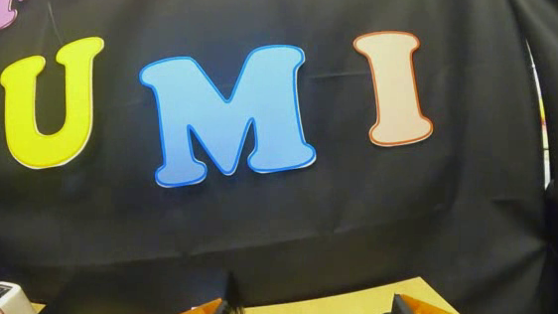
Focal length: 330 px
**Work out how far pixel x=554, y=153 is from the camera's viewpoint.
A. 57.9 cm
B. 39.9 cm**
A.

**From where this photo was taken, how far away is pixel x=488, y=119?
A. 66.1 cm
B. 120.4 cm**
A.

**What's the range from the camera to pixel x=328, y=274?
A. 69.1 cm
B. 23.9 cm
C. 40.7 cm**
A.

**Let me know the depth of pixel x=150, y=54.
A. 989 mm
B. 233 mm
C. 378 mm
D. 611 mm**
D.

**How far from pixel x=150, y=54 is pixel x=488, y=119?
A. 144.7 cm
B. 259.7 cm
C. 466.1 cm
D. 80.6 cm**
D.

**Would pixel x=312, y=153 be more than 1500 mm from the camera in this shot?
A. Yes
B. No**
B.

